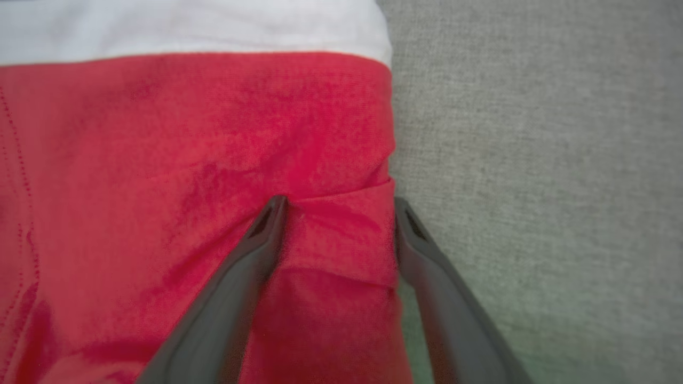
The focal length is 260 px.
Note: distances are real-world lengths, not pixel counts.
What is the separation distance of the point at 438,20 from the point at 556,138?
2.65 inches

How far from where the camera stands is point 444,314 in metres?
0.063

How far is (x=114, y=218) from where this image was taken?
10.3cm

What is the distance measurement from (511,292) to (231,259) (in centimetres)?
9.0

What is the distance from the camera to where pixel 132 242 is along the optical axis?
0.100 meters

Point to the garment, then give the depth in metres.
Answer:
(160, 160), 0.106 metres

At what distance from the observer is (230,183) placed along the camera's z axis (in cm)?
10.2

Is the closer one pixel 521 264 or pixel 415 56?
pixel 521 264

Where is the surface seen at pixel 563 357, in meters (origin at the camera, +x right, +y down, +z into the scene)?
(0.071, 0.054, 0.079)

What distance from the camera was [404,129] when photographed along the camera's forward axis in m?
0.103

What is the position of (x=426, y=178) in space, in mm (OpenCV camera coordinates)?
(32, -4, 97)

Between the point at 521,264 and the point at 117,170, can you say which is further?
the point at 117,170

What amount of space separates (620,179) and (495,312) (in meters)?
0.062

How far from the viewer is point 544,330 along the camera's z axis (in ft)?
0.267

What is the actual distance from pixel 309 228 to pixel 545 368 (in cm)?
9.0

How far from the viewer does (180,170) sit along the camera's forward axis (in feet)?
0.339

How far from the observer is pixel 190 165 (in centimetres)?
10.3
